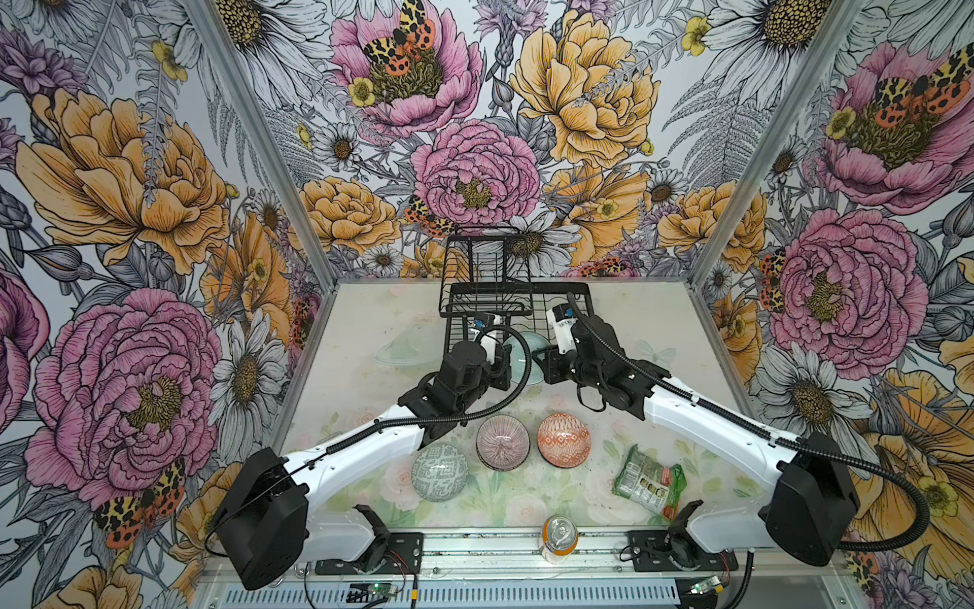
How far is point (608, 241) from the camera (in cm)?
117.2
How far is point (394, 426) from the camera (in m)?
0.540
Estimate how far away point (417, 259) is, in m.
1.221
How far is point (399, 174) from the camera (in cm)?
100.5
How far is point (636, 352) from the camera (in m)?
1.072
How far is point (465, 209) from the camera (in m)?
1.084
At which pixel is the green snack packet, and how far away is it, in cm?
(658, 487), 80.1 cm
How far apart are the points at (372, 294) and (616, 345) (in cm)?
84.9
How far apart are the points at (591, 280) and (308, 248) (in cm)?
89.2
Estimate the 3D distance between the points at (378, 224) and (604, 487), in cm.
90.8
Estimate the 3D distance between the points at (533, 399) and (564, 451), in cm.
15.6
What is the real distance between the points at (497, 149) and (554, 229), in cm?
28.9
